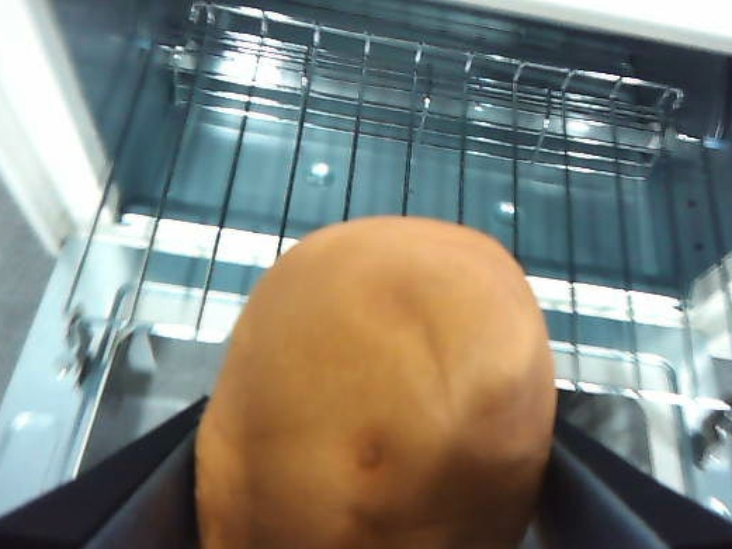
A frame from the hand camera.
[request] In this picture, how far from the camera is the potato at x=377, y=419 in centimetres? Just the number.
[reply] 8.3
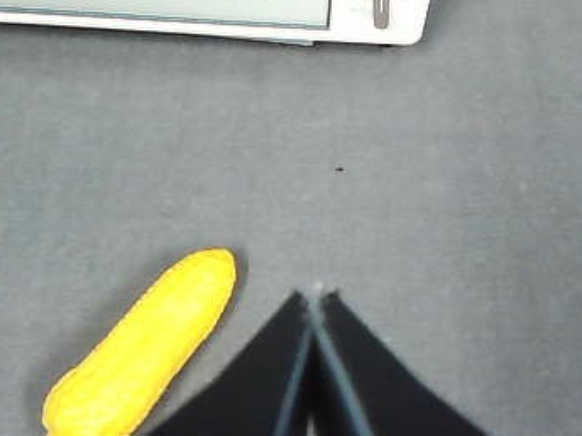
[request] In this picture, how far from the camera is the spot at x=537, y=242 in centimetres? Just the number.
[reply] 48.3
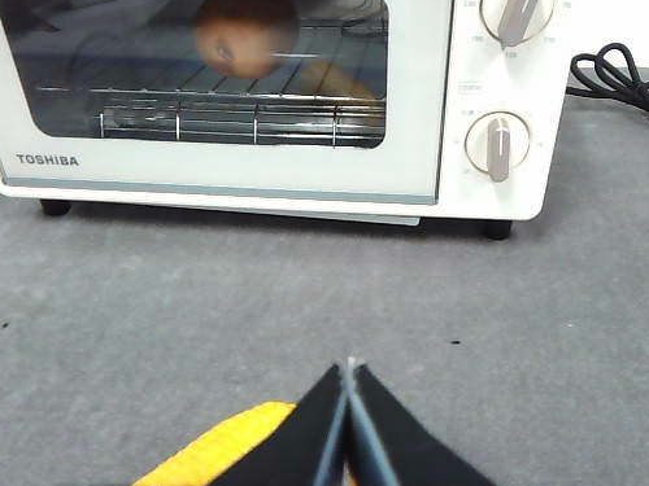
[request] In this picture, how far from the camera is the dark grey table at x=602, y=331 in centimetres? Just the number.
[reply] 31.4
